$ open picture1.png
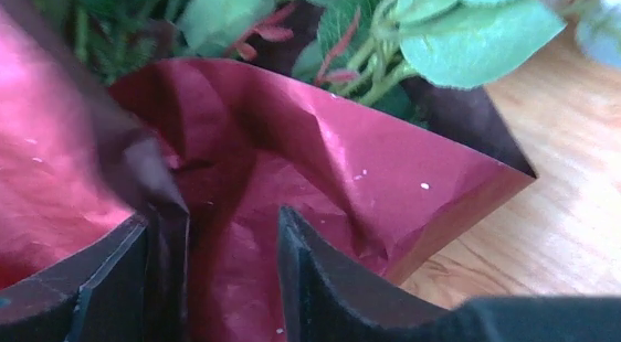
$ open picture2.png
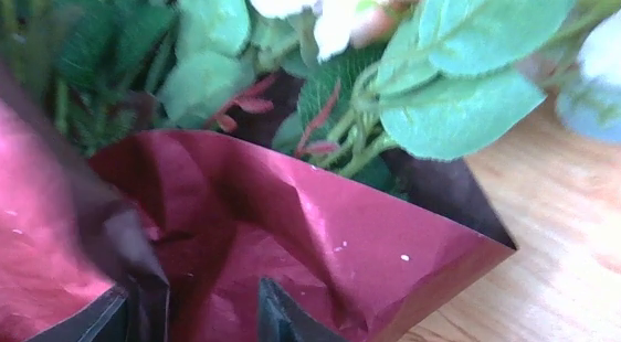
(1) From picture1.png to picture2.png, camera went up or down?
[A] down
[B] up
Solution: B
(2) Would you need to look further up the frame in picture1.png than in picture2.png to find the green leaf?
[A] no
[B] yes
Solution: B
